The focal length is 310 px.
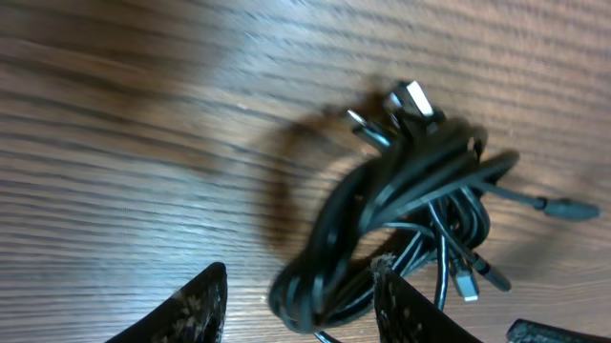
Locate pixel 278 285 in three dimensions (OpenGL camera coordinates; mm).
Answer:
(-13, -51, -140)

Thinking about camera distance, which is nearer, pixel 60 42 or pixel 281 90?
pixel 60 42

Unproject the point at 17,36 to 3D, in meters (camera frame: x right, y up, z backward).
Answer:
(-0.076, 0.036, -0.081)

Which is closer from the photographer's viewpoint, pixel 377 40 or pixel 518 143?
pixel 377 40

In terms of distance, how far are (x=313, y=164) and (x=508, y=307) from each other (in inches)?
8.64

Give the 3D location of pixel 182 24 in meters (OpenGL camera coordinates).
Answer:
(-0.037, 0.044, -0.091)

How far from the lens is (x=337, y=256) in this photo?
0.127 m

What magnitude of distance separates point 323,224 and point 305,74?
59 millimetres

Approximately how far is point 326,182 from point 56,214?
0.097m

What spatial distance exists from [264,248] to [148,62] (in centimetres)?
8.5

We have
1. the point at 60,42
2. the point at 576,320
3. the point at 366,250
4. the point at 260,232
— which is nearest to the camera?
the point at 60,42

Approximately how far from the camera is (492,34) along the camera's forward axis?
127mm

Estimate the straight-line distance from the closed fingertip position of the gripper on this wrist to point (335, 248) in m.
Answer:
0.034

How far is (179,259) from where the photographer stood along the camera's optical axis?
125 millimetres

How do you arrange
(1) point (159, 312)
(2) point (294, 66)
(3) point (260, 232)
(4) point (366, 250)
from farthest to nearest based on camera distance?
1. (4) point (366, 250)
2. (3) point (260, 232)
3. (2) point (294, 66)
4. (1) point (159, 312)

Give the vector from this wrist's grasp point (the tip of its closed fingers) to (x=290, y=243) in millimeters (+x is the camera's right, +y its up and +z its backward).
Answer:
(-6, 1, -45)

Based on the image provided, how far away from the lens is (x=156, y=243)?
119mm

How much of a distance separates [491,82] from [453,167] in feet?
0.168

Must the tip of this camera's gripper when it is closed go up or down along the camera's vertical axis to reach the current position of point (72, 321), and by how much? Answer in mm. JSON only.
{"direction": "down", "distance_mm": 26}

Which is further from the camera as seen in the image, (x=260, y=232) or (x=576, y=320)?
(x=576, y=320)

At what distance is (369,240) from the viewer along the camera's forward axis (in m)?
0.156

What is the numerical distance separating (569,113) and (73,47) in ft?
0.723

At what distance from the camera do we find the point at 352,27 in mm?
108

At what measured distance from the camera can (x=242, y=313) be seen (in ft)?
0.492

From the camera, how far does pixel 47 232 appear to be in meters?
0.104

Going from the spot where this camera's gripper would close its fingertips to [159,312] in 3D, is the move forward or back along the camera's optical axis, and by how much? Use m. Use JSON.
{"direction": "back", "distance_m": 0.032}

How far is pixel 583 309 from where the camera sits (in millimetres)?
290
